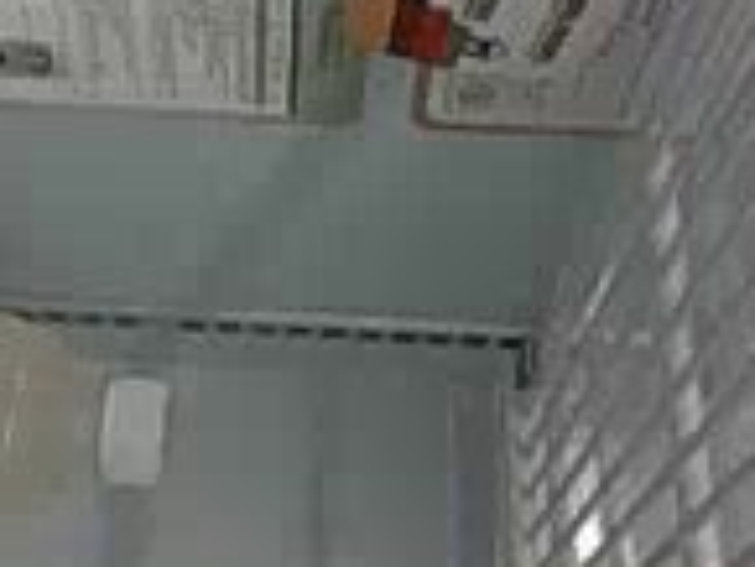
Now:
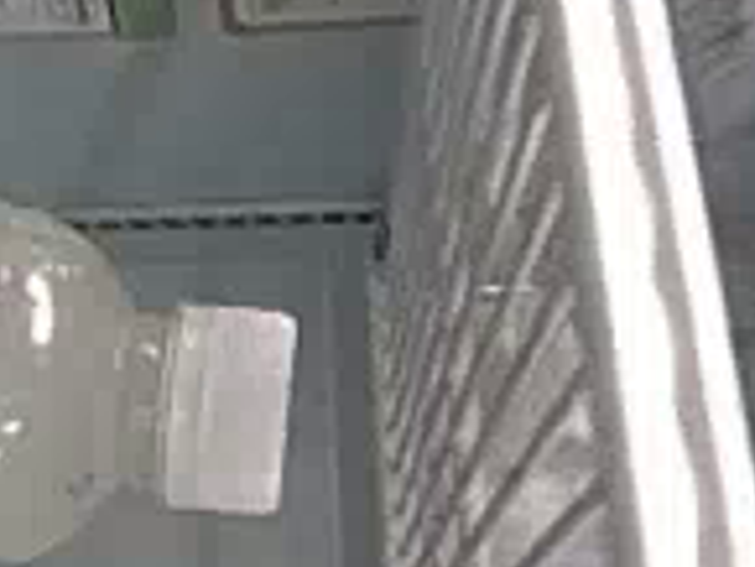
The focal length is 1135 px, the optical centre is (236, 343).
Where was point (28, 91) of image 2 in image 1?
[177, 172]
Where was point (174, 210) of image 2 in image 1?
[301, 317]
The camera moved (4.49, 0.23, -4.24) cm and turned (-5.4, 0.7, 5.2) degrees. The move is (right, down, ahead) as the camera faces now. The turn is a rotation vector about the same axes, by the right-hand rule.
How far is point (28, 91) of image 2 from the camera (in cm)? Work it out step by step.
Same point in image 1: (177, 172)
Lens distortion: small
Corrected for the turn = (177, 172) rotated by (5.4, -0.7, -5.2) degrees = (141, 68)
Disparity in x = 141 - 28 = 113 px
Pixels from centre = 141 - 236 = -95 px
Depth = (focal length · move right - pixels from centre · move ahead) / disparity = (1135 · 4.49 - (-95) · (-4.24)) / 113 = (5096.15 - 402.8) / 113 = 4693.35 / 113 = 41.5 cm
